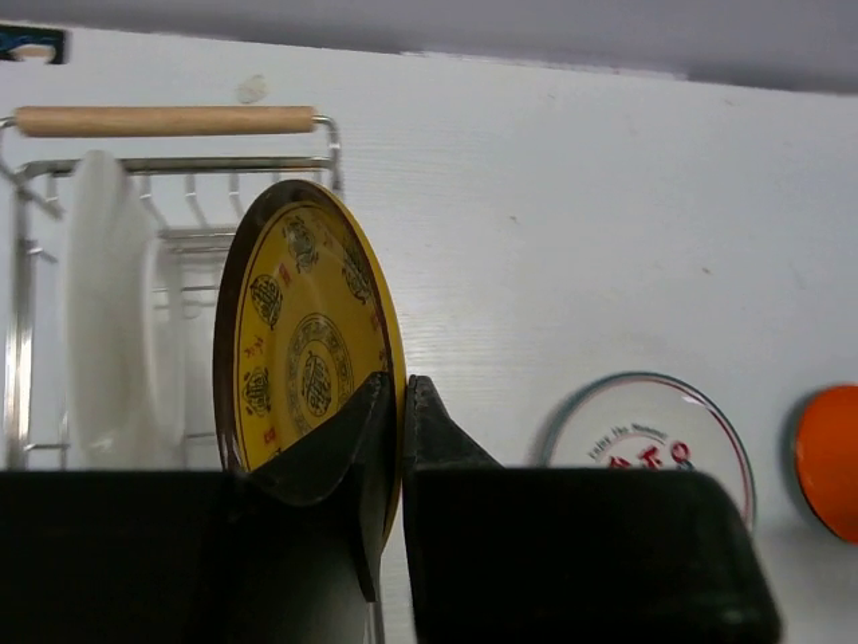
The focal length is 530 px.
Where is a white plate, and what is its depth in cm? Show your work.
Position in the image: (650, 421)
Edge pixels: (560, 406), (749, 463)
Size in pixels = sqrt((749 - 560)^2 + (463 - 406)^2) = 197 px
Physical size ≈ 17.3 cm
Depth = focal length * physical size / size in pixels = 530 * 17.3 / 197 = 46.5 cm
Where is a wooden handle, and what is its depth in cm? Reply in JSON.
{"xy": [34, 121], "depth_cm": 25.3}
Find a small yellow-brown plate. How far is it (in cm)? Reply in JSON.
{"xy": [304, 322], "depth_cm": 20.0}
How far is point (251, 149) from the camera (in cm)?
45.9
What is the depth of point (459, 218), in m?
0.484
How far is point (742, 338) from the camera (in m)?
0.515
